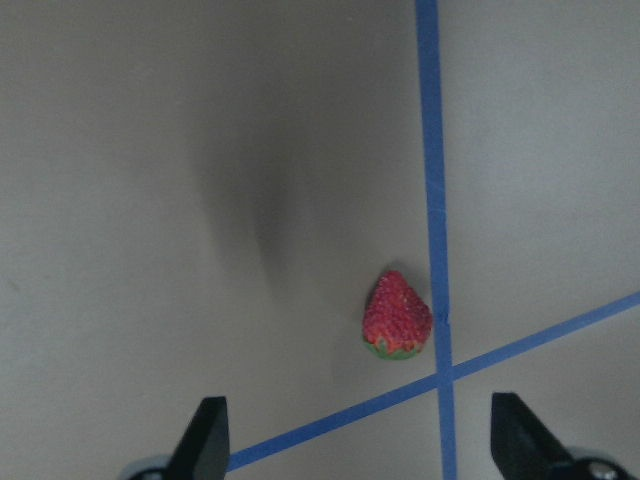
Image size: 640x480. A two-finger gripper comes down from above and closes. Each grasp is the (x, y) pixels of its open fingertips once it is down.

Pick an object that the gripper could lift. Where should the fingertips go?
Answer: [[346, 262], [426, 357]]

